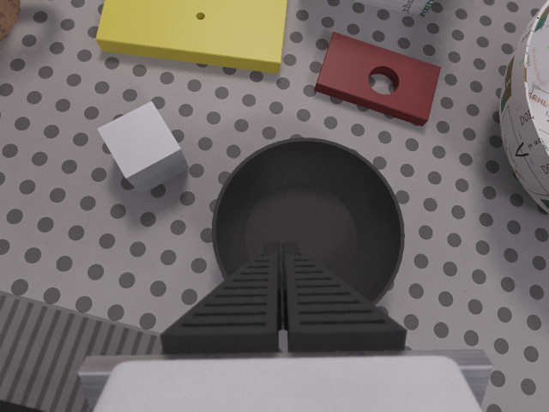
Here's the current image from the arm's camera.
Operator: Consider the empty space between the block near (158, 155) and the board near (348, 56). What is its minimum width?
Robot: Around 3.4 in
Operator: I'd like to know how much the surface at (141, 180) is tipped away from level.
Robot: Around 90 degrees
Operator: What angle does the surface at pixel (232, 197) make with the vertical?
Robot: Around 24 degrees
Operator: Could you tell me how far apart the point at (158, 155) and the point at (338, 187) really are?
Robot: Around 3.7 in
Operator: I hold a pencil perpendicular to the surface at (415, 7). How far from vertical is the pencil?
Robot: Around 90 degrees
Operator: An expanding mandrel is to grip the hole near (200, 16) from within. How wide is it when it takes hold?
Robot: Around 0.2 in
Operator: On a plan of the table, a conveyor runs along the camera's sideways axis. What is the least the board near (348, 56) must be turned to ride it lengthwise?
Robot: Around 18 degrees
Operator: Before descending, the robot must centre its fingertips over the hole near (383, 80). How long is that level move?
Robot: Around 4.9 in
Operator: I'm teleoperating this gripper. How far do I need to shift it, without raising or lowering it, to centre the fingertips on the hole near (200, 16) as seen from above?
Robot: Around 5.9 in
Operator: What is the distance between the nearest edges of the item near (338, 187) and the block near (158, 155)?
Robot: Around 1.1 in
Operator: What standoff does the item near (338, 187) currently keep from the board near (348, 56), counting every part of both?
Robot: Around 1.8 in
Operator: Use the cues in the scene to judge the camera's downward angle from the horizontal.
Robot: Around 76 degrees
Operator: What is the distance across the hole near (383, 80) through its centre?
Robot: Around 0.7 in
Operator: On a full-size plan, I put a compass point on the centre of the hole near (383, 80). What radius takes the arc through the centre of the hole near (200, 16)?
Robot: Around 4.4 in
